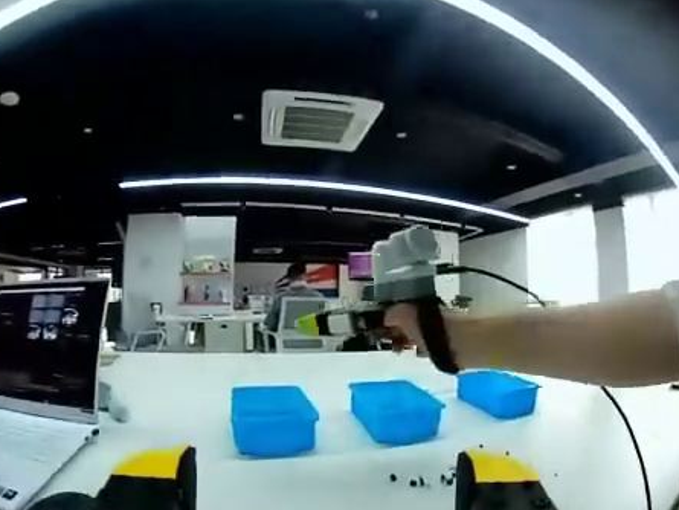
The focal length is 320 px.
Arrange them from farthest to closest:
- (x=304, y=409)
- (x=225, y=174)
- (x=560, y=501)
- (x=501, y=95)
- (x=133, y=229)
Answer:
(x=133, y=229)
(x=225, y=174)
(x=501, y=95)
(x=304, y=409)
(x=560, y=501)

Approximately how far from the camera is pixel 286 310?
8.970 feet

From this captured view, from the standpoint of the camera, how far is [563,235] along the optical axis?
3.97 meters

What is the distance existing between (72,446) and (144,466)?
38.3 cm

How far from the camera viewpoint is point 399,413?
1.366ft

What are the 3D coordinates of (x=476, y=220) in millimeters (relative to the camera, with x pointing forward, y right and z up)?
(4854, 2207, 609)

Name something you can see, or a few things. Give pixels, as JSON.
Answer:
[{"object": "open laptop", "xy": [35, 355]}]

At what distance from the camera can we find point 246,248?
15.688ft

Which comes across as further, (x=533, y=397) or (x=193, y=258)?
(x=193, y=258)

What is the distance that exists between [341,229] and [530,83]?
137.88 inches

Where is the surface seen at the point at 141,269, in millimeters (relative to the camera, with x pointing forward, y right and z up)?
(4001, -2839, -116)

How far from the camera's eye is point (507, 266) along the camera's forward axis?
4.59 metres

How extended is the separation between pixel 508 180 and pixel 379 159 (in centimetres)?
173.4

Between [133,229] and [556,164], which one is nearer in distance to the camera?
[556,164]

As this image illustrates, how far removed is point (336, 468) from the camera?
0.33 meters

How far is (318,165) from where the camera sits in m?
3.65

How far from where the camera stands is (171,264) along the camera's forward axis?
4.05m

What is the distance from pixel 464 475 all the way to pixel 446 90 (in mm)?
2685
